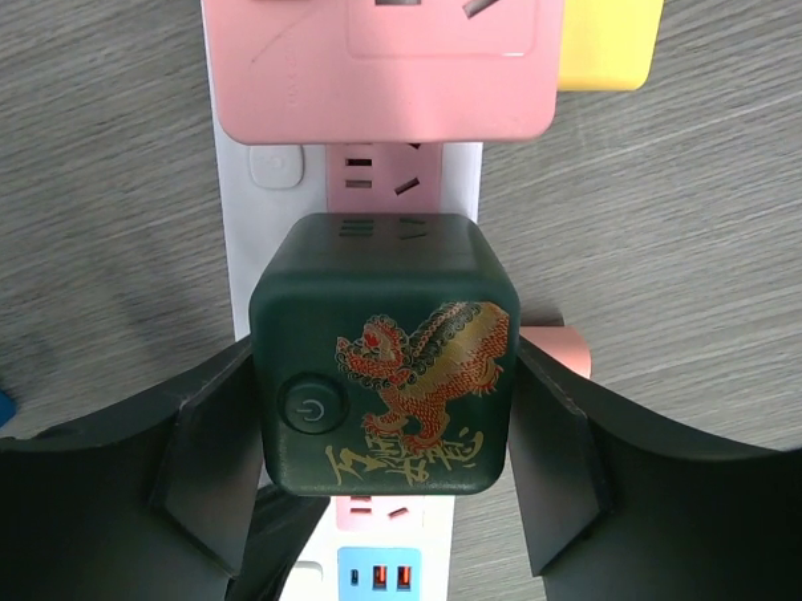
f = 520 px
If someone accidentally deleted half the image and the power strip seen at (235, 230) survived, which half went, right or left?
right
Imagine arms parked at each side of the frame. Which arm, right or left, would need to stretch more to reach the power strip seen at (235, 230)?
right
